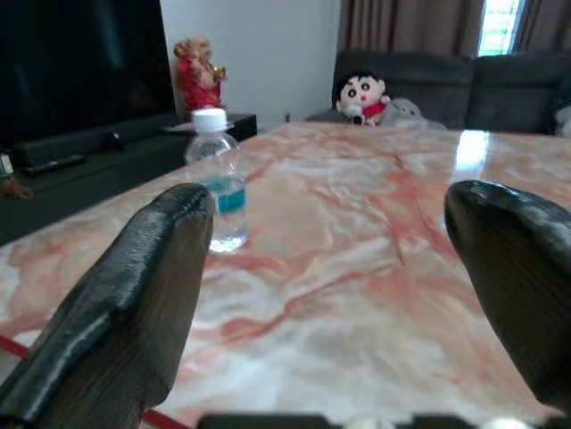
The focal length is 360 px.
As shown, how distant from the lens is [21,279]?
13.04 inches

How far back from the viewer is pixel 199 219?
0.085m

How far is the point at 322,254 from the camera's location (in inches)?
13.85

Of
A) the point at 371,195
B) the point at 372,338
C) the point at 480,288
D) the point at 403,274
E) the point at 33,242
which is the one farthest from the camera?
the point at 371,195

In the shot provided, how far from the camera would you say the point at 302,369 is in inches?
8.94

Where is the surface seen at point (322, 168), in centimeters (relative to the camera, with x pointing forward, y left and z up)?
(60.2, -6.2, 7.0)

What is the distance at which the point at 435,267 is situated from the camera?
0.325 m

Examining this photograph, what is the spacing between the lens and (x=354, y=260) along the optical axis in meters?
0.340

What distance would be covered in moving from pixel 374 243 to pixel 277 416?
0.210 meters

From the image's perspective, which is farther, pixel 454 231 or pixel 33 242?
pixel 33 242

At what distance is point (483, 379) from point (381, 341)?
0.205ft

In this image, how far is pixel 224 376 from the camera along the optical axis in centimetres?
22.4

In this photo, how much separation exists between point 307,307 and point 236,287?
0.064 metres

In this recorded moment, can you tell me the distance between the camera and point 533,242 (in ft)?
0.217

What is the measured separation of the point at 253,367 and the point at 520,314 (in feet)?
0.615

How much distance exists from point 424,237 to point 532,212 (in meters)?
0.323

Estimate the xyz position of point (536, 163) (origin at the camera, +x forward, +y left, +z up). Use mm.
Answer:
(604, -423, 80)

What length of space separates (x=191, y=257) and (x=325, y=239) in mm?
304

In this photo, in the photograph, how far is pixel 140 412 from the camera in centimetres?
6.7

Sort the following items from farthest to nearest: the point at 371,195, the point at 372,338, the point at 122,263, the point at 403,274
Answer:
the point at 371,195
the point at 403,274
the point at 372,338
the point at 122,263

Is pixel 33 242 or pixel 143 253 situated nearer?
pixel 143 253

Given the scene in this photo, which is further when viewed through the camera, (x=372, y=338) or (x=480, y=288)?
(x=372, y=338)

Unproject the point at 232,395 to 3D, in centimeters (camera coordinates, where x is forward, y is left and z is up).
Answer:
(21.1, 3.1, -10.8)
